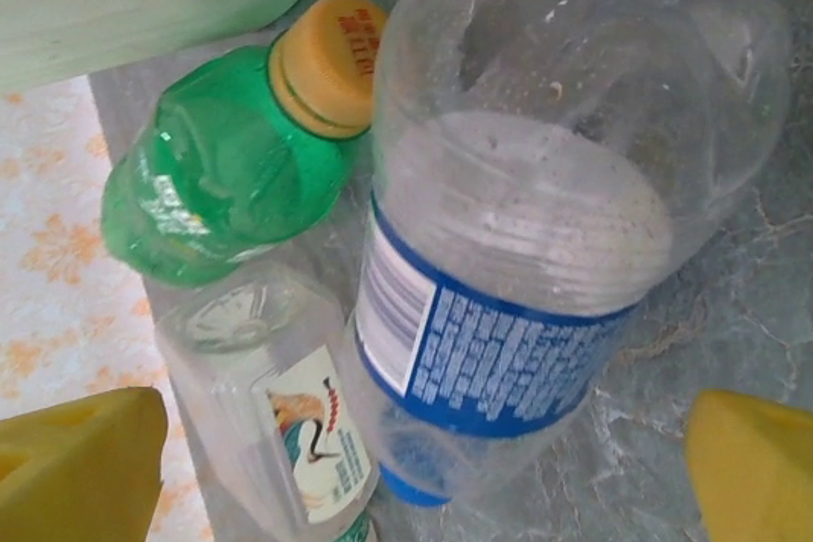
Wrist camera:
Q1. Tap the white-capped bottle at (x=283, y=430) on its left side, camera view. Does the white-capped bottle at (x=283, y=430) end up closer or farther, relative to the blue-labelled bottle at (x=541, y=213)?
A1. Closer.

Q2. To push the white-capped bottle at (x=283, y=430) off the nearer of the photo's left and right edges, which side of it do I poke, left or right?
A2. Right.

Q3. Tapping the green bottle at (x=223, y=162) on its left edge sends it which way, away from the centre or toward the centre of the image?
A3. Toward the centre.

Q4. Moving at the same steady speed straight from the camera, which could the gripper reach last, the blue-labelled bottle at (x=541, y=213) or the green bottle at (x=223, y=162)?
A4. The green bottle.

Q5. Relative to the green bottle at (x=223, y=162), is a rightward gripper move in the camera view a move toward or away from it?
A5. Away from.

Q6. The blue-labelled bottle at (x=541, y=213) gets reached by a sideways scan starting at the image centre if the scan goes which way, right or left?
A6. Right.

